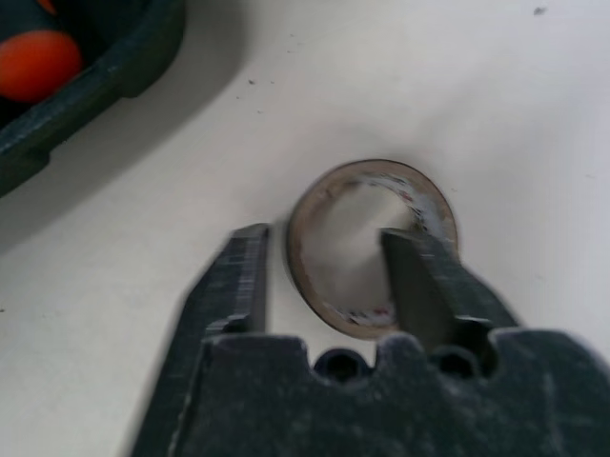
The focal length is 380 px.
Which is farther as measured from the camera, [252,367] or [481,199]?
[481,199]

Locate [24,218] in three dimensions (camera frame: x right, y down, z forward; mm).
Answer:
(-82, -3, 110)

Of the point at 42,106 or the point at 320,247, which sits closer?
the point at 42,106

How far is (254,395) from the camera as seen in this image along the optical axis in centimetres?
5.3

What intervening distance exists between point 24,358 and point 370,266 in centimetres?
10.9

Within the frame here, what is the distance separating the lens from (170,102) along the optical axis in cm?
11.6

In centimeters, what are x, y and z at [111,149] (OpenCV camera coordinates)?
(-5.7, -2.4, 11.3)

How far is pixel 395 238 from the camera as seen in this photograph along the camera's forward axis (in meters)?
0.11

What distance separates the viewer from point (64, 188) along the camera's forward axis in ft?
0.37

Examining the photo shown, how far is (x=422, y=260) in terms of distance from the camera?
0.275ft

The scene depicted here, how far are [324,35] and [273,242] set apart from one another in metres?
0.07

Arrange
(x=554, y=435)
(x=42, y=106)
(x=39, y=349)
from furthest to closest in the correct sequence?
(x=39, y=349)
(x=42, y=106)
(x=554, y=435)

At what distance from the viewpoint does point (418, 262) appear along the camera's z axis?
0.281ft

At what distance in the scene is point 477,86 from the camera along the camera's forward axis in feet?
0.40

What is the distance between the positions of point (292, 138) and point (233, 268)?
0.06 metres

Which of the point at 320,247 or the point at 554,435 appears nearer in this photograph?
the point at 554,435

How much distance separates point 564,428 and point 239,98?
11.1cm

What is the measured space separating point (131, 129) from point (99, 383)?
0.08 meters

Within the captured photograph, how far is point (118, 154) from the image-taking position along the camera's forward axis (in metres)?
0.11

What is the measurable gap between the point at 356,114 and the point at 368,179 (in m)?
0.02

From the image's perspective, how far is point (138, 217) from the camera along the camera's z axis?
0.11 metres

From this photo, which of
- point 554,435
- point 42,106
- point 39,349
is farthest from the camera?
point 39,349

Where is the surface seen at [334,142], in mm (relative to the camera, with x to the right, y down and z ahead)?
(11, -27, 119)
